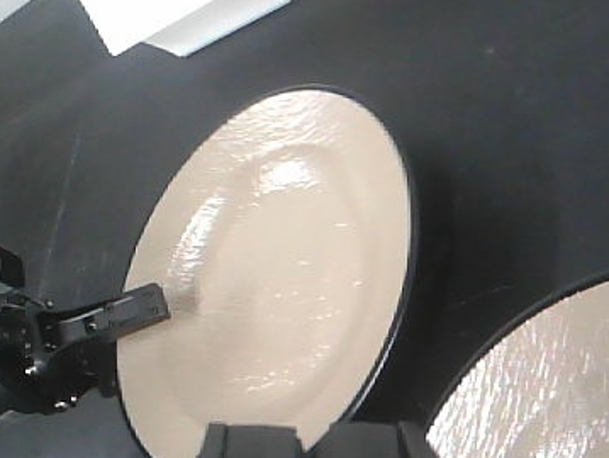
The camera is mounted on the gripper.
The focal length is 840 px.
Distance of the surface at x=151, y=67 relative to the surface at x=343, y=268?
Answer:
388mm
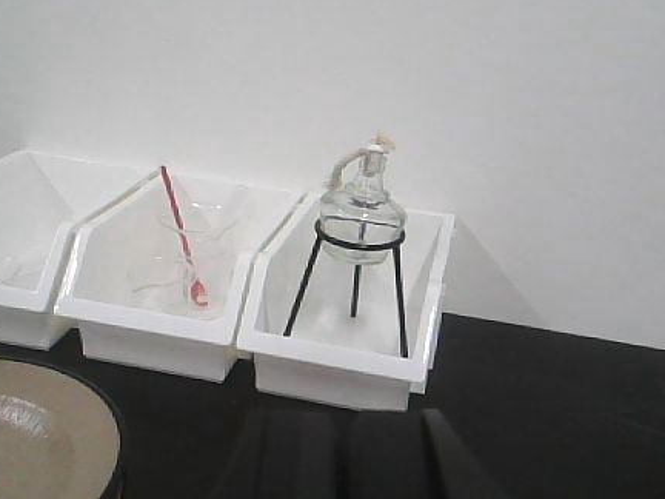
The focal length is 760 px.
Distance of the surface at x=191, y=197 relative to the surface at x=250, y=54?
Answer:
161mm
